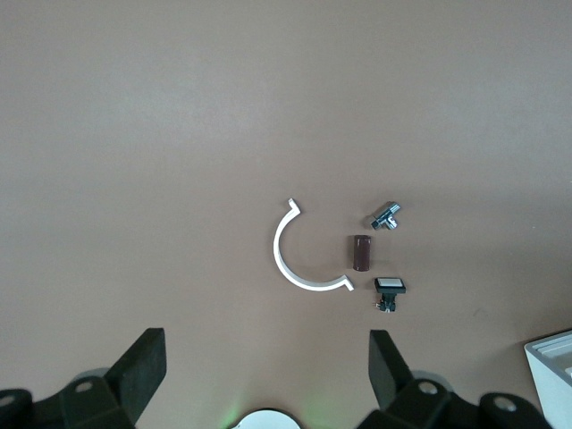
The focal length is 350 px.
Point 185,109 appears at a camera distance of 60.4 cm.
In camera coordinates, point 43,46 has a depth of 59.4 cm.
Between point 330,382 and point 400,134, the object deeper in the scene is point 330,382.
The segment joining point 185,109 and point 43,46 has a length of 26.6 cm.
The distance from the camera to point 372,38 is 56.7 cm.
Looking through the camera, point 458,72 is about 57.0 cm away.
